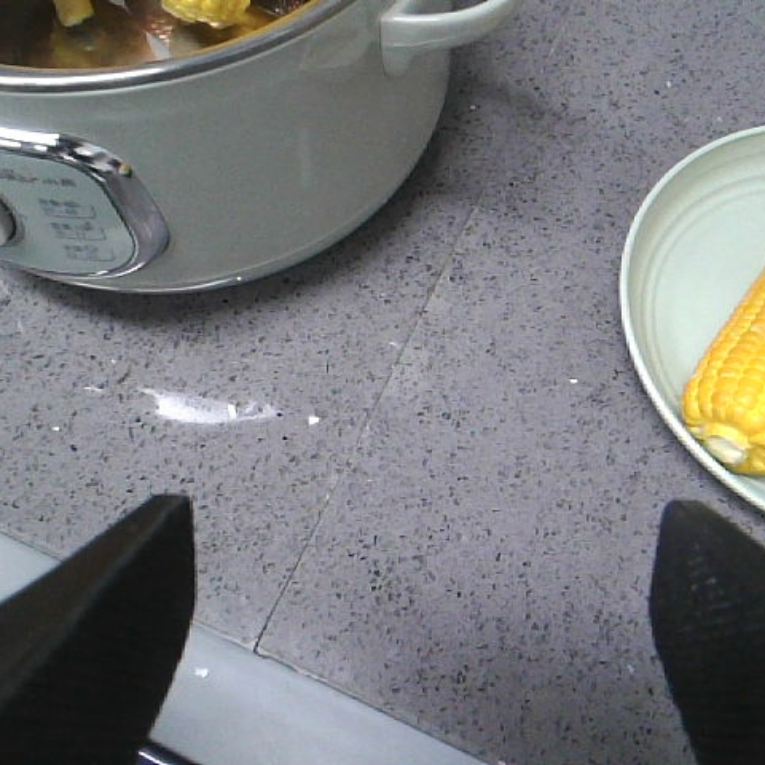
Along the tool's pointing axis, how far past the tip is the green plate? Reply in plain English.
About 0.258 m, forward only.

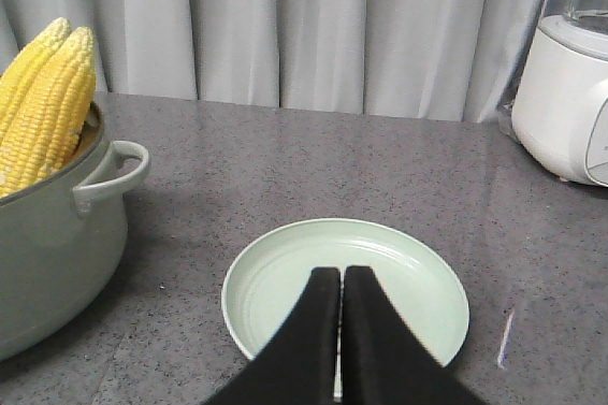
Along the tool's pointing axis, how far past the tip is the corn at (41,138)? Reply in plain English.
About 0.267 m, forward only.

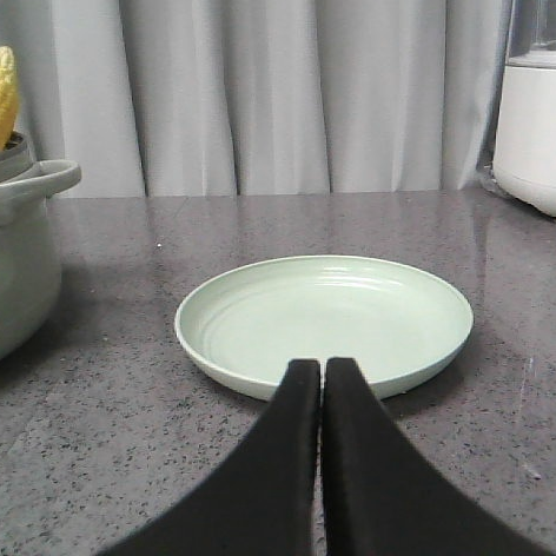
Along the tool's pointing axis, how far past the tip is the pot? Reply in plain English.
About 0.227 m, forward only.

